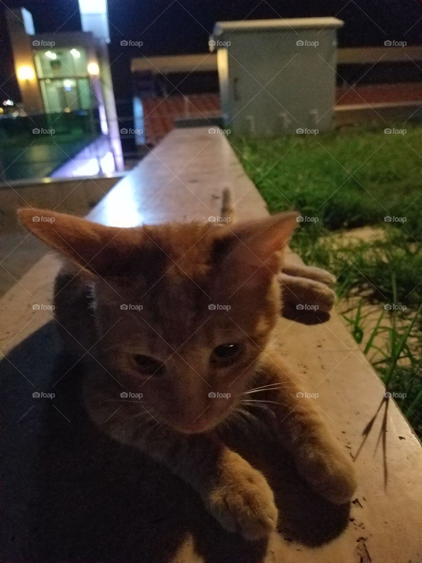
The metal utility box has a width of 100 cm.
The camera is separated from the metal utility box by 466 cm.
